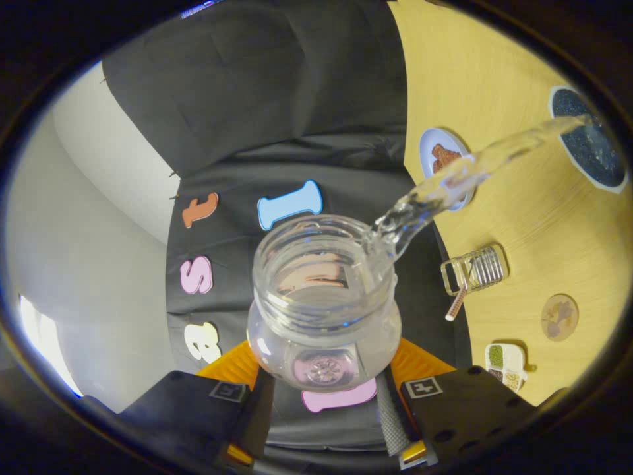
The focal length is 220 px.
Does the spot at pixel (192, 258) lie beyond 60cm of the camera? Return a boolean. True
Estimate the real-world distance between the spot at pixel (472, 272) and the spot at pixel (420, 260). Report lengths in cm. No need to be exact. 37cm or so.
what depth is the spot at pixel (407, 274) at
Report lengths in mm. Somewhere near 641mm.
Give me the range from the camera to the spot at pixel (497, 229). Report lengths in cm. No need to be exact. About 27cm from the camera.
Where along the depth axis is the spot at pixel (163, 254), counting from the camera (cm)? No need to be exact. I'd say 289cm.
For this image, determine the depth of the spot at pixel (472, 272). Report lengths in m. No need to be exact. 0.28m.
